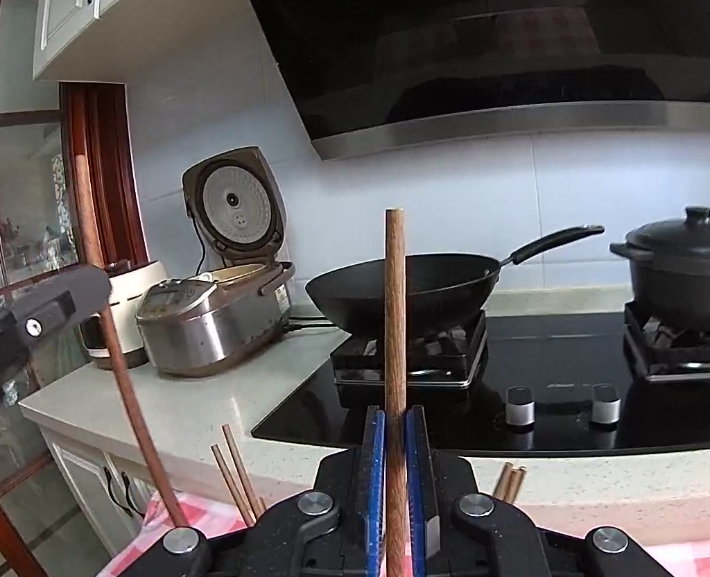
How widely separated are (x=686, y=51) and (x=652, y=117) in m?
0.15

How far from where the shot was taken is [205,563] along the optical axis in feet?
0.20

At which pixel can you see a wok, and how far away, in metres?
(443, 299), 0.554 metres

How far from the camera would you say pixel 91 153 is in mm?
1189

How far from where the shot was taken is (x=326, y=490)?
8.5 centimetres

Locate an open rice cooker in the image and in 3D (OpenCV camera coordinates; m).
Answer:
(215, 316), at (-0.267, 0.051, 0.785)

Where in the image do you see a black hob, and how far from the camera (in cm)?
[704,406], 38.2 cm

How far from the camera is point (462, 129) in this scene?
2.486 feet

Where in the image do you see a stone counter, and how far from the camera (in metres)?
(197, 406), 0.679 metres

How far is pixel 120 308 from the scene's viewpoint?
0.91 meters

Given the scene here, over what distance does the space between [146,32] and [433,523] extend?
47.76 inches

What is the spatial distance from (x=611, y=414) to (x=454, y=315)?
0.26m

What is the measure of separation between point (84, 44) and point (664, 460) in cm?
138.6

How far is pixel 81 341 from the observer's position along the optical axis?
4.248 ft

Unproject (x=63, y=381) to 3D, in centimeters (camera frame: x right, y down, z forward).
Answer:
(-78.9, 23.1, 93.5)

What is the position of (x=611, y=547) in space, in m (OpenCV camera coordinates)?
(0.046, 0.047, 0.057)

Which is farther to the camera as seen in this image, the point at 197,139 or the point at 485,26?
the point at 197,139

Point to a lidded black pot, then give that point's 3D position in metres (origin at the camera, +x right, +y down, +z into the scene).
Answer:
[697, 271], at (0.420, -0.029, 0.405)

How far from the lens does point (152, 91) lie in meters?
1.14

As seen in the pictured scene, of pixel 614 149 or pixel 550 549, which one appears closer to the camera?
pixel 550 549

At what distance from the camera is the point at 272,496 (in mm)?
466

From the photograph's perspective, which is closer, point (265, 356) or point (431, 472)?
point (431, 472)
